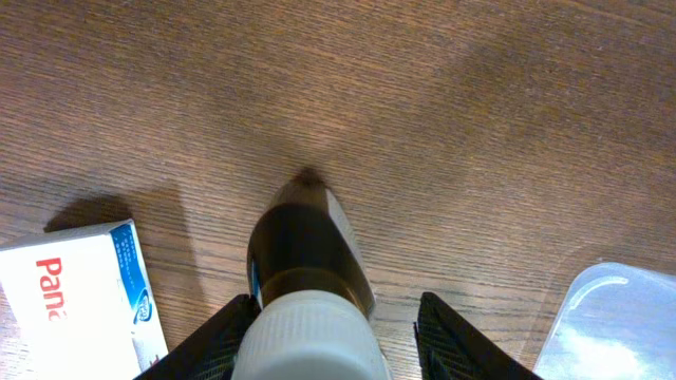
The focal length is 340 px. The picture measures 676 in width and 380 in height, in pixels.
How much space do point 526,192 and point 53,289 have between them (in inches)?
8.49

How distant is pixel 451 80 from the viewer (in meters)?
0.16

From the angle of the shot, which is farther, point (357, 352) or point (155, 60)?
point (155, 60)

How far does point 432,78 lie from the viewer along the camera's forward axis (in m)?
0.16

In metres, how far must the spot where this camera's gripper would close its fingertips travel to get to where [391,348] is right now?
0.11

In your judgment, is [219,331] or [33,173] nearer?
[219,331]

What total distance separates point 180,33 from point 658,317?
0.28 metres

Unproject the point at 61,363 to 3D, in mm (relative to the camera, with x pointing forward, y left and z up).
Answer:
(144, 118, -74)

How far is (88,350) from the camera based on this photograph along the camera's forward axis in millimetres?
144

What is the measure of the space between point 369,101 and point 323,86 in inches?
0.86

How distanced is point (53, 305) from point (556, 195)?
232 mm

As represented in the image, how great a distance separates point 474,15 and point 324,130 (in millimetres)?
84

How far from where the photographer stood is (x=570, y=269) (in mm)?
176

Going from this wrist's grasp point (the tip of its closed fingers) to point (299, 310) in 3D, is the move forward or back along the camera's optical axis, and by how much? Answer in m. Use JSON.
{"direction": "back", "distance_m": 0.025}

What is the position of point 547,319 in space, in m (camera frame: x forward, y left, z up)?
(0.181, -0.112, -0.069)

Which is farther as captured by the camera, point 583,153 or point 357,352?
point 583,153

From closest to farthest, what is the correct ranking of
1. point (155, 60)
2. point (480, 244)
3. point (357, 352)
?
point (357, 352) → point (155, 60) → point (480, 244)

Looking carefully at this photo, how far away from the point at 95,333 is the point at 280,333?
0.12 m

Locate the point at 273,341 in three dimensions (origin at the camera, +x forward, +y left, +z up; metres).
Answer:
(0.064, 0.012, -0.028)

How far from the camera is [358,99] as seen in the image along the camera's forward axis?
157 millimetres

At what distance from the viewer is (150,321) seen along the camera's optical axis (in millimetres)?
165

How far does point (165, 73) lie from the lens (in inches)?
6.04

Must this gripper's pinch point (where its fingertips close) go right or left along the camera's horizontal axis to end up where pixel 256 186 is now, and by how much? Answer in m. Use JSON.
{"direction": "left", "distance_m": 0.039}

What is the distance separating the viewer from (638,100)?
0.523 ft

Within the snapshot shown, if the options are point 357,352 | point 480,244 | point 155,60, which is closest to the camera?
point 357,352

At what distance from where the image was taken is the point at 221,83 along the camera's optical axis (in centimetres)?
15.5

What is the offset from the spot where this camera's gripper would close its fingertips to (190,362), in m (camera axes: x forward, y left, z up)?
(-0.035, 0.025, 0.003)
